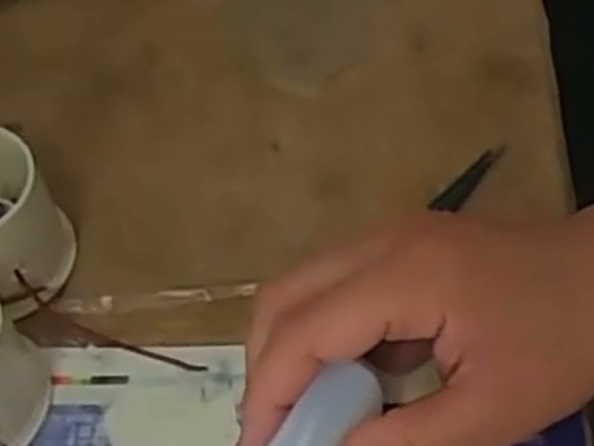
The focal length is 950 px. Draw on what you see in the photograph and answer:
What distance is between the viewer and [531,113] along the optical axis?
0.383m

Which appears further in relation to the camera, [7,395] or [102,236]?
[102,236]

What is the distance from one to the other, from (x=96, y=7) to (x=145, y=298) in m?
0.161

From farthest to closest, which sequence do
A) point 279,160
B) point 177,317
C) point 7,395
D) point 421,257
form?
1. point 279,160
2. point 177,317
3. point 7,395
4. point 421,257

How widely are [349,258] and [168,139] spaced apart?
0.133 meters

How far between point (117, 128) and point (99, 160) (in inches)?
0.71

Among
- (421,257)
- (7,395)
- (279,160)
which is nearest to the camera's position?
(421,257)

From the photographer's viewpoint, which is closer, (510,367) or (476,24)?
(510,367)

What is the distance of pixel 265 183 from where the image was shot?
14.66 inches

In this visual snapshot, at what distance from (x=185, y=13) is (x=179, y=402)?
18.8 cm

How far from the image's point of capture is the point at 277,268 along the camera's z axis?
352 millimetres

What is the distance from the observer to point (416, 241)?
0.874 feet

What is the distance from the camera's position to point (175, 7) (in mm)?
432

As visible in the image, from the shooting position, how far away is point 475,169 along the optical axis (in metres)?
0.363

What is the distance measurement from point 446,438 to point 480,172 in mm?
128

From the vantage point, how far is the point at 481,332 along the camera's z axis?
264 mm

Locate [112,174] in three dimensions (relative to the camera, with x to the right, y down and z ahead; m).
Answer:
(-0.073, -0.019, 0.375)

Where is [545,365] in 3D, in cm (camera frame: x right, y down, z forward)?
(7.1, 4.0, 27.0)

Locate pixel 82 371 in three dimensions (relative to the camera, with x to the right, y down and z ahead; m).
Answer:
(-0.075, 0.052, 0.336)

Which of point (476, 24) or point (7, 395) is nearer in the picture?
point (7, 395)

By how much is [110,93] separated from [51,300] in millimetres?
100

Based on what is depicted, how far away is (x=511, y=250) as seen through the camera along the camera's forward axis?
26.7 centimetres

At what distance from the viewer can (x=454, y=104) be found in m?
0.389
